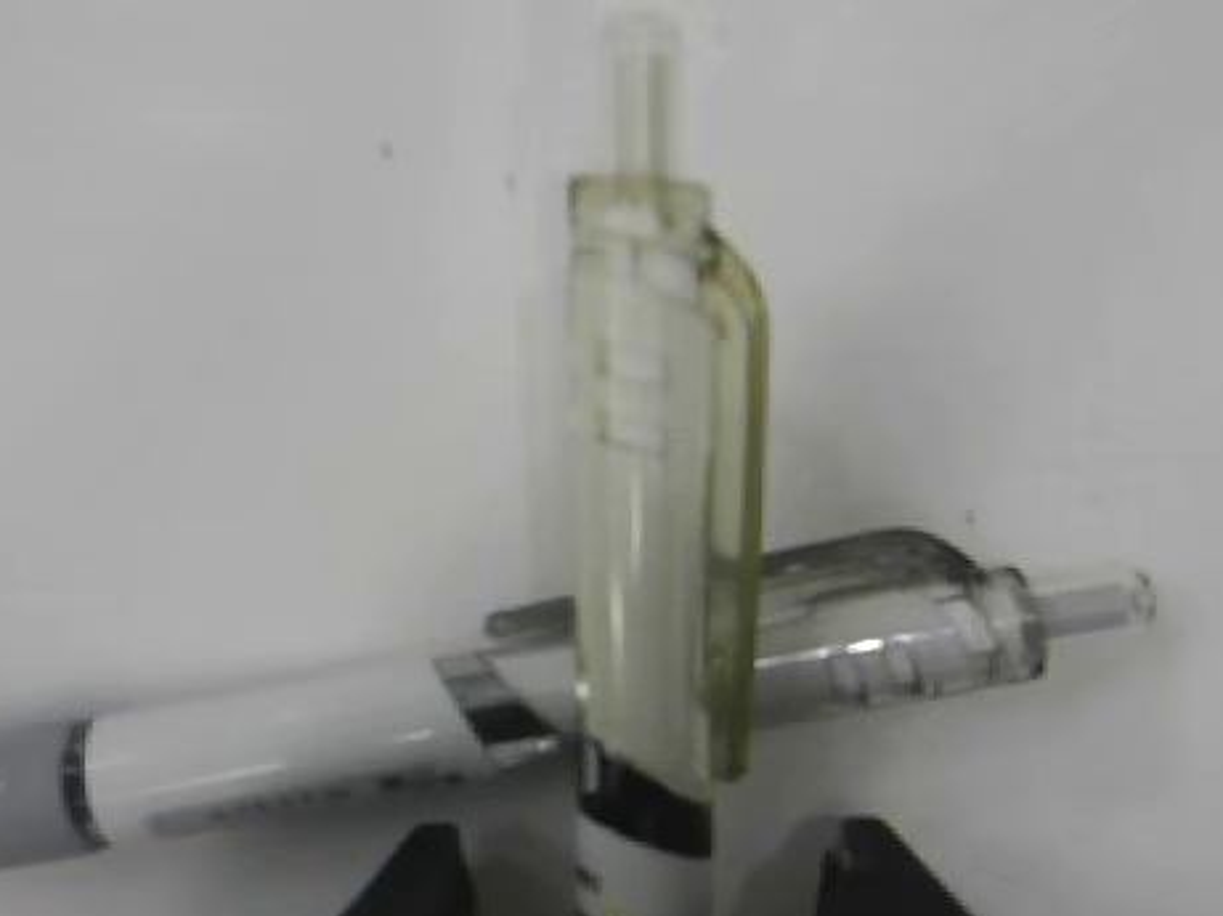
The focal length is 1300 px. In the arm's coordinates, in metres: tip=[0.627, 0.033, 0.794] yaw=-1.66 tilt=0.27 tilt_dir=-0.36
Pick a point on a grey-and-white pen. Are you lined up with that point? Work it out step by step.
Grey-and-white pen: at (277, 755)
Going straight down, the gripper lands at: (639, 859)
Gap right in the picture ~ -0.031 m
Gap up in the picture ~ 0.012 m
Picture right, in the arm's axes = (cos(yaw), sin(yaw)) = (cos(-1.66), sin(-1.66)) = (-0.089, -0.996)
Picture up, in the arm's axes = (-sin(yaw), cos(yaw)) = (0.996, -0.089)
Move = gap right * picture right + gap up * picture up = -0.031 * (-0.089, -0.996) + 0.012 * (0.996, -0.089) = (0.015, 0.030) m
Target = tip + move = (0.627, 0.033) + (0.015, 0.030) = (0.642, 0.063) m
Length of the move = sqrt(0.015**2 + 0.030**2) = 0.034 m
Lined up (within 0.02 m)? 0.034 >= 0.02, so no
